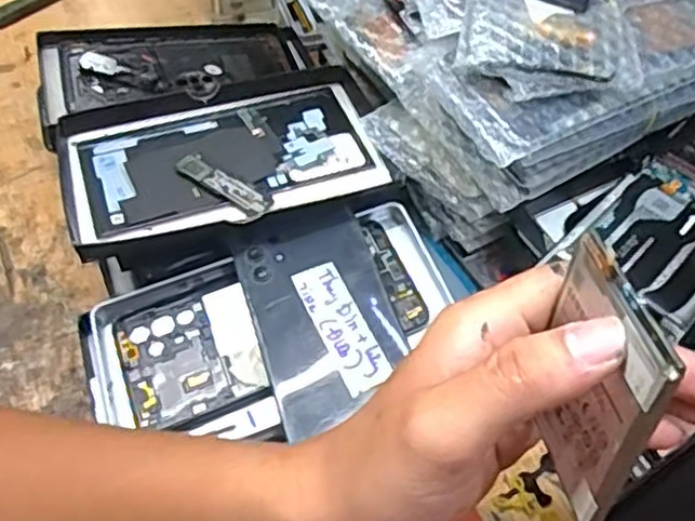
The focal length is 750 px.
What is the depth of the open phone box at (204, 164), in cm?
44.1
